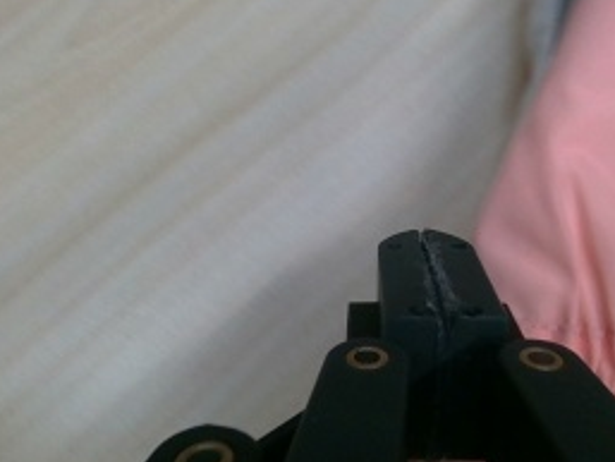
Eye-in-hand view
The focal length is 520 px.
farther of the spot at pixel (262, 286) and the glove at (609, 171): The spot at pixel (262, 286).
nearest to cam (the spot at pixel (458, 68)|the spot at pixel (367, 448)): The spot at pixel (367, 448).
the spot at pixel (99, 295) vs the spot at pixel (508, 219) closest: The spot at pixel (508, 219).
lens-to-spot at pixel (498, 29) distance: 6.0 inches.
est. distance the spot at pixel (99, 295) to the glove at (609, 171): 5.3 inches.
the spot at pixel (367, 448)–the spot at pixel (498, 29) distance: 5.5 inches.
